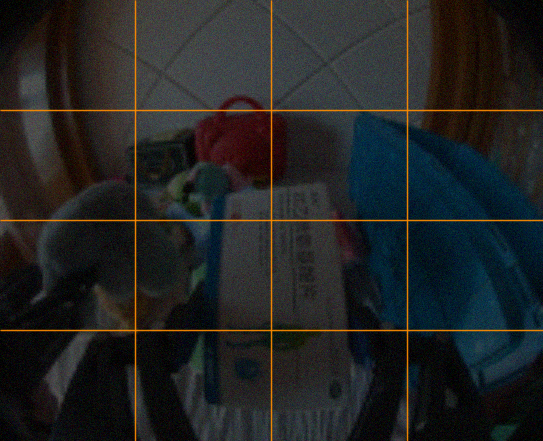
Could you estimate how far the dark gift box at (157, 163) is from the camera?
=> 65.3cm
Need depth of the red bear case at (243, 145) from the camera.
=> 59.1cm
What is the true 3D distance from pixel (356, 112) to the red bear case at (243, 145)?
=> 47.1cm
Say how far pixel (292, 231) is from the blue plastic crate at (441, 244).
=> 17.4cm
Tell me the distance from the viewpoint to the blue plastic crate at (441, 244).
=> 16.1cm
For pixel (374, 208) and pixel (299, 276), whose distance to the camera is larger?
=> Pixel (374, 208)
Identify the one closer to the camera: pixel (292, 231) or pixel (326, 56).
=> Pixel (292, 231)
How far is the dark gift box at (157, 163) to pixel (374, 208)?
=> 70.5cm
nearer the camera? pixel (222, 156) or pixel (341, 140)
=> Pixel (222, 156)
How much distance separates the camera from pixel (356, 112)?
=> 67.1cm
